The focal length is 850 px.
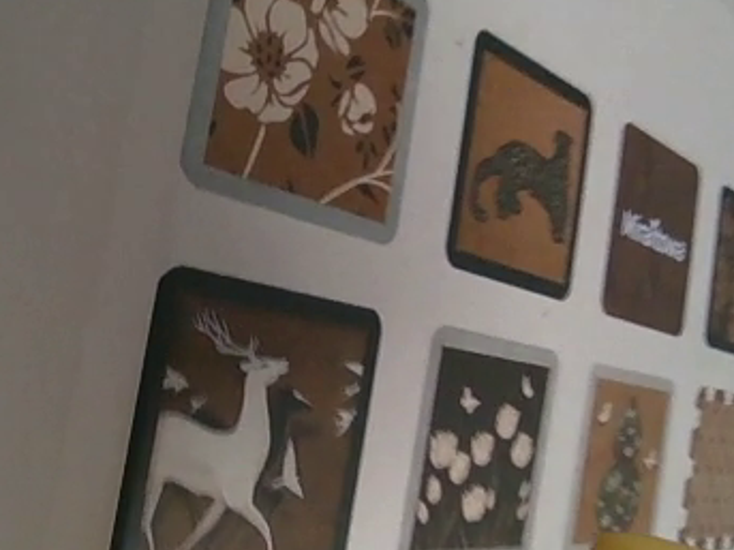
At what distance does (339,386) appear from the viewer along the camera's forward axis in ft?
0.389

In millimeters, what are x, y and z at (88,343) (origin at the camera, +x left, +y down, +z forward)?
(35, 9, 102)

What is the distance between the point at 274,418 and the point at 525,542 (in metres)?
0.069

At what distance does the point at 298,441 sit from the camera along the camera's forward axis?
0.113 meters

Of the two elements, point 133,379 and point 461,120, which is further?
point 461,120

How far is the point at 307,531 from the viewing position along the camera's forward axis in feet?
0.379

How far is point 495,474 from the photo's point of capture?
0.488ft

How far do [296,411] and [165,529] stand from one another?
2.4 cm

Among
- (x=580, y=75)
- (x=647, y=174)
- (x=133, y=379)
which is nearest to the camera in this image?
(x=133, y=379)

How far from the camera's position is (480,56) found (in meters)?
0.138

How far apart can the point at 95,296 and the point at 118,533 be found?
2.9 centimetres

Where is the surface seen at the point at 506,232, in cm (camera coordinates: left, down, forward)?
(-2.3, -0.7, 14.7)

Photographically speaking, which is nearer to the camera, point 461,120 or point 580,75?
point 461,120

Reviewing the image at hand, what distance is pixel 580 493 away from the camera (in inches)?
6.73

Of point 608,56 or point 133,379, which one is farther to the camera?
point 608,56

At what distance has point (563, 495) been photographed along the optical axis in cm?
16.6

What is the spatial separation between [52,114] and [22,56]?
20 millimetres

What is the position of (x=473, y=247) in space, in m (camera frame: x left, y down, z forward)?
(-0.017, -0.005, 0.140)

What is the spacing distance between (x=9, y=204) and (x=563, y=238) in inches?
3.85

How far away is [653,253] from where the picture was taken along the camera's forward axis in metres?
0.188

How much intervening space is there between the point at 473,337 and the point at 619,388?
0.053m

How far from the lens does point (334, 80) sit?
11.4 centimetres

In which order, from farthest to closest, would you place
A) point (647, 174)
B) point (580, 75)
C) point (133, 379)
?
point (647, 174) → point (580, 75) → point (133, 379)
